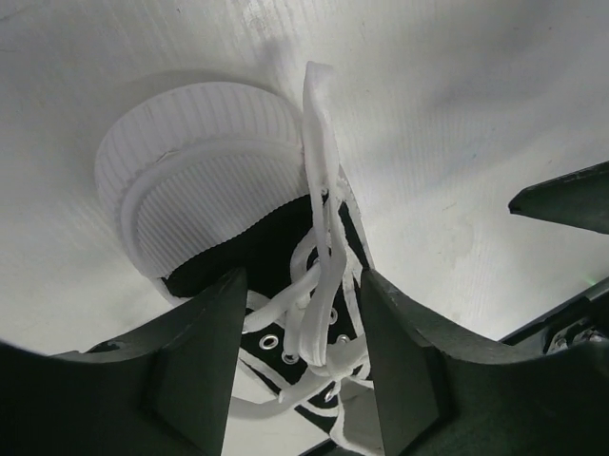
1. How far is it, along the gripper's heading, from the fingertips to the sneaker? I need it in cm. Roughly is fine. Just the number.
1
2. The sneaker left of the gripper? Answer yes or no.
yes
